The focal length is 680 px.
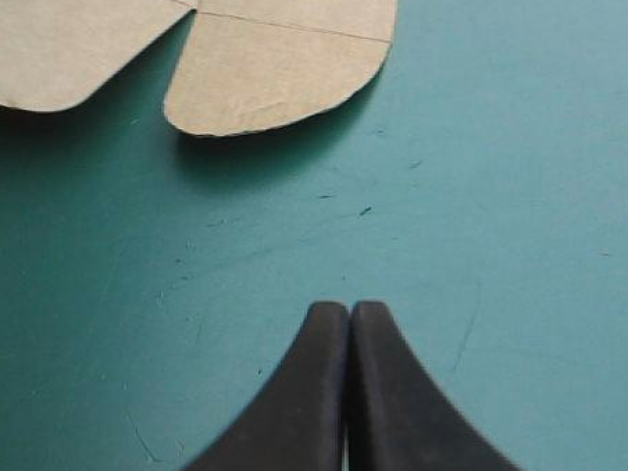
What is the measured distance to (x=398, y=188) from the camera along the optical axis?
29.7 centimetres

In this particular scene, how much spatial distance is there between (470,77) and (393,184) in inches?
2.83

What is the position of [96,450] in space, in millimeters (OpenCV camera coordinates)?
(-75, 74, 252)

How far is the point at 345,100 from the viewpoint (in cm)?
31.5

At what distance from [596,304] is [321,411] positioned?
222 mm

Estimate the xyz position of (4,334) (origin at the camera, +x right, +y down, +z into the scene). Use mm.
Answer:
(-115, 36, 268)

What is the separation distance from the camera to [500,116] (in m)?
0.314

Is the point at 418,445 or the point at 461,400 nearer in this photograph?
the point at 418,445

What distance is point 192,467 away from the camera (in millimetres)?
74

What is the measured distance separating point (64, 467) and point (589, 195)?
0.763 ft

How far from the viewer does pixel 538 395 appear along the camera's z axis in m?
0.262

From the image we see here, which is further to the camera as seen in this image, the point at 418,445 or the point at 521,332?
the point at 521,332

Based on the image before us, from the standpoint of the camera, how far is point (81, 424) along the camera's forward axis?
25.6 centimetres

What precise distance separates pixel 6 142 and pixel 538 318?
23.6 centimetres

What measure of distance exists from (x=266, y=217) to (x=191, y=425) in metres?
0.086

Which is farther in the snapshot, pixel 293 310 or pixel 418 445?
pixel 293 310

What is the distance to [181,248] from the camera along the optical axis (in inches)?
11.17

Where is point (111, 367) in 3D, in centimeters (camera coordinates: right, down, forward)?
(-7.4, 4.8, 26.4)

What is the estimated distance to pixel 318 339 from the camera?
0.340 feet

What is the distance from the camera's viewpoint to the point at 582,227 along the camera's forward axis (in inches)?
11.45

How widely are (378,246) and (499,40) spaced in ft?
0.427
